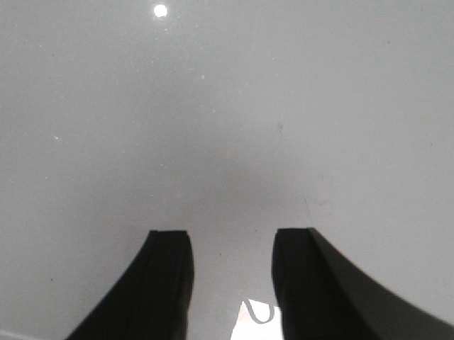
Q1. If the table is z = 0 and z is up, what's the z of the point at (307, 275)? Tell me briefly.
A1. Its height is 15.0 cm.

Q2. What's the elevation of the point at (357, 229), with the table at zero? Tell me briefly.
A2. It's 0.0 cm up.

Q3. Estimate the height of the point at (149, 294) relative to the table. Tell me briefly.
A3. Its height is 15.6 cm.

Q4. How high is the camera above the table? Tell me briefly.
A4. It's 24.2 cm up.

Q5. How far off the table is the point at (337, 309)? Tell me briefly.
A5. It's 16.1 cm up.

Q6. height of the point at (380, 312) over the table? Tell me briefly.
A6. Its height is 16.9 cm.

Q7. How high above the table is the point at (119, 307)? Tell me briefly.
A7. It's 16.0 cm up.

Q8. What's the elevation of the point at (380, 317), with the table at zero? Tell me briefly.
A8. Its height is 17.0 cm.

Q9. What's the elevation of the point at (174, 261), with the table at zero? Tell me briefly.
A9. Its height is 14.4 cm.

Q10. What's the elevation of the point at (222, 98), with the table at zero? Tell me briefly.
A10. It's 0.0 cm up.

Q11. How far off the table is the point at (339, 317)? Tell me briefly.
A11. Its height is 16.2 cm.

